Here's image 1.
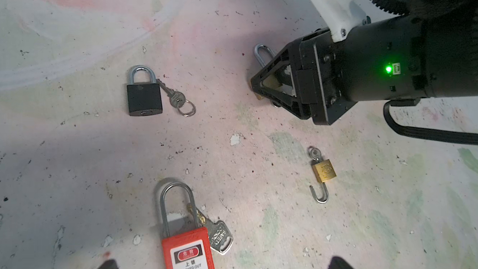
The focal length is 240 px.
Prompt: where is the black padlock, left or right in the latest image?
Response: Left

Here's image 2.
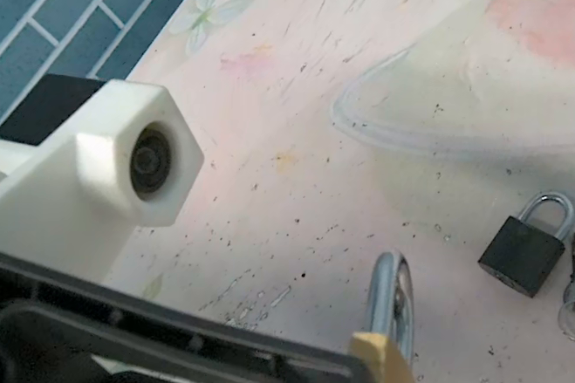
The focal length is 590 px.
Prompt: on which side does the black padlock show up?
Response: Right

